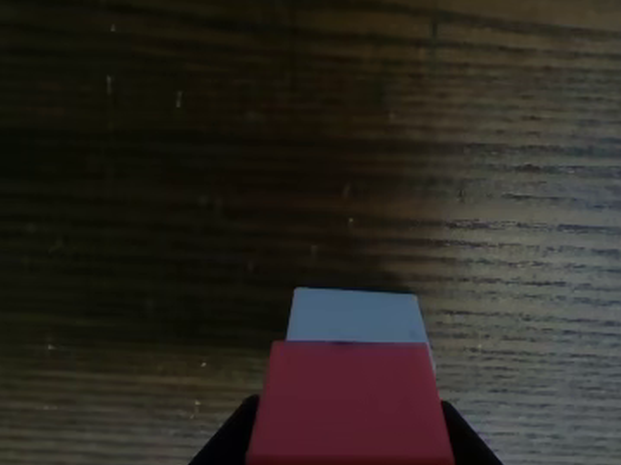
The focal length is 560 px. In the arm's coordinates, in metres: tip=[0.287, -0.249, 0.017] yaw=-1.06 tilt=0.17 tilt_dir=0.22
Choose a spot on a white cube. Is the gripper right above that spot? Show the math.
White cube: pixel (357, 317)
Spot straight below the gripper: (340, 352)
Error right in the image ≈ 0.002 m
Error up in the image ≈ 0.016 m
Image right, in the arm's axes = (cos(yaw), sin(yaw)) = (cos(-1.06), sin(-1.06)) = (0.489, -0.872)
Image up, in the arm's axes = (-sin(yaw), cos(yaw)) = (0.872, 0.489)
Move = error right × image right + error up × image up = 0.002 × (0.489, -0.872) + 0.016 × (0.872, 0.489) = (0.015, 0.006) m
New position = tip + move = (0.287, -0.249) + (0.015, 0.006) = (0.302, -0.243) m
Distance to move = √(0.015² + 0.006²) = 0.016 m
Lined up (within 0.02 m)? 0.016 < 0.02, so yes
